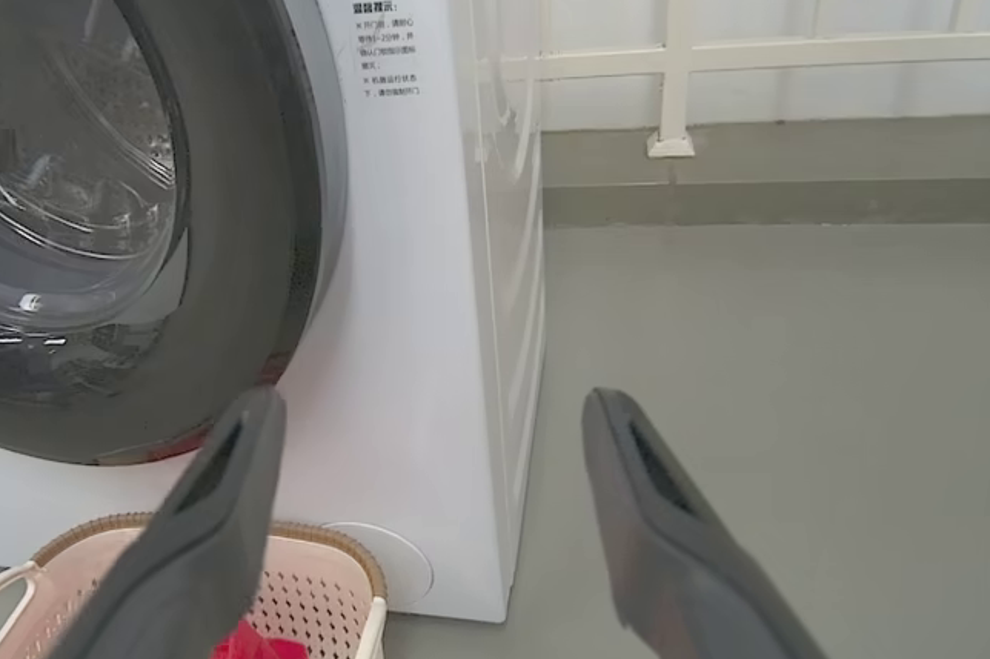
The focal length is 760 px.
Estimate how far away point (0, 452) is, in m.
0.606
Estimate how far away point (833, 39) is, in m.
1.063
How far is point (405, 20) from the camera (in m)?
0.355
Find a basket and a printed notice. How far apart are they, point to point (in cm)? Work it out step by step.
Basket: pixel (318, 601), depth ≈ 54.6 cm
Printed notice: pixel (386, 25), depth ≈ 35.7 cm
Difference across the image ≈ 35.4 cm
Depth difference = 54.6 - 35.7 = 18.9 cm
Total distance = √(difference across the image² + depth difference²) = √(35.4² + 18.9²) = 40.1 cm
